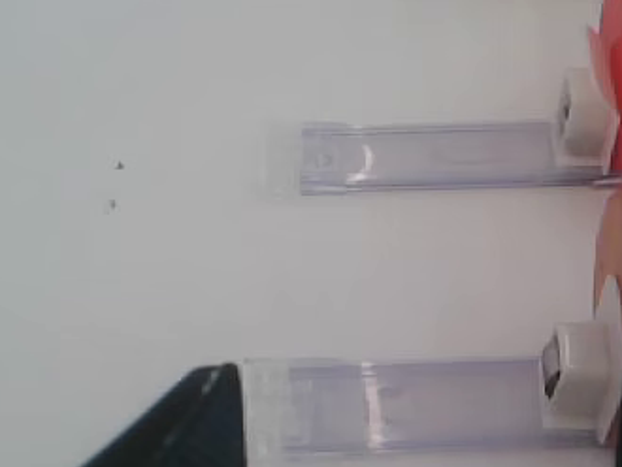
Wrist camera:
How far is the spot at (176,217) from me, looking through this camera, in cm? Format: JSON
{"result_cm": 41.2}
How long would a straight line from the spot at (577,93) to the spot at (176,217) be, in cm? Format: JSON
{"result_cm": 18.0}
Depth comparison between the spot at (268,458) and the spot at (10,63): which is farther? Format: JSON
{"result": "spot at (10,63)"}
Estimate depth: the spot at (577,93). Answer in cm. Format: JSON
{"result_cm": 35.8}
Camera-to-spot at (564,428) range, in cm? Format: JSON
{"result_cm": 32.1}
How much distance separates the camera from the spot at (485,228), in cm? Format: JSON
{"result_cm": 38.5}
At what distance from the camera does the spot at (238,200) appear, in cm? Format: JSON
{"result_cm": 41.2}
